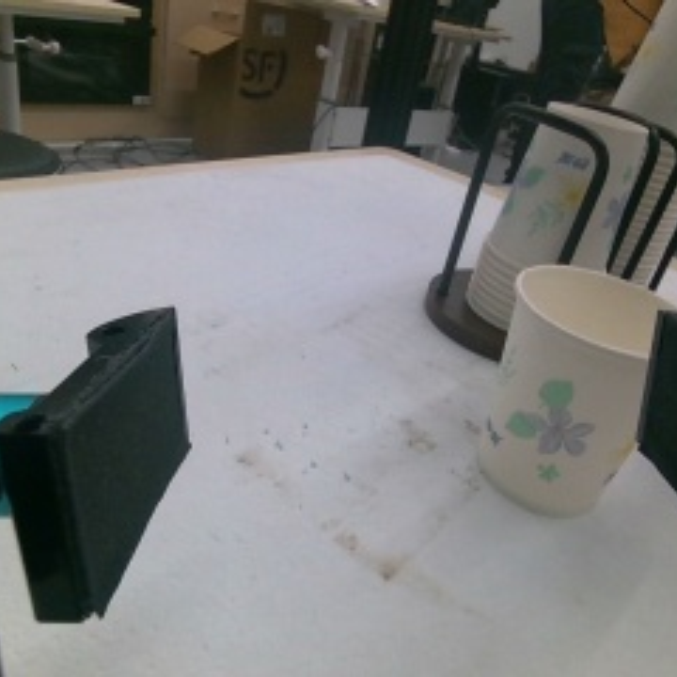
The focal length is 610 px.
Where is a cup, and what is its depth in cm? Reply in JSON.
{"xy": [559, 430], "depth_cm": 22.3}
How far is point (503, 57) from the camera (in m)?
3.291
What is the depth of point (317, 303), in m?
0.361
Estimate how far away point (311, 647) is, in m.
0.175
